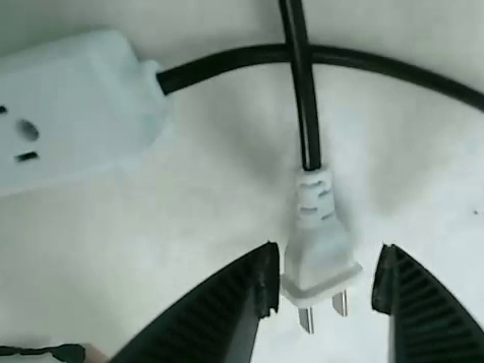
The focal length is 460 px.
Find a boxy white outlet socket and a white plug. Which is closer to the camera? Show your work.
Boxy white outlet socket: at (70, 106), depth ≈ 10.6 cm
White plug: at (320, 268), depth ≈ 14.0 cm
Comparison: 10.6 < 14.0
Closer: boxy white outlet socket
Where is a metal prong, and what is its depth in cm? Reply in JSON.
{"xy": [339, 300], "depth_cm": 15.4}
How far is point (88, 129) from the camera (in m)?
0.108
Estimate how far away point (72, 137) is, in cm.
11.0
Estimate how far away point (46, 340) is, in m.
0.189
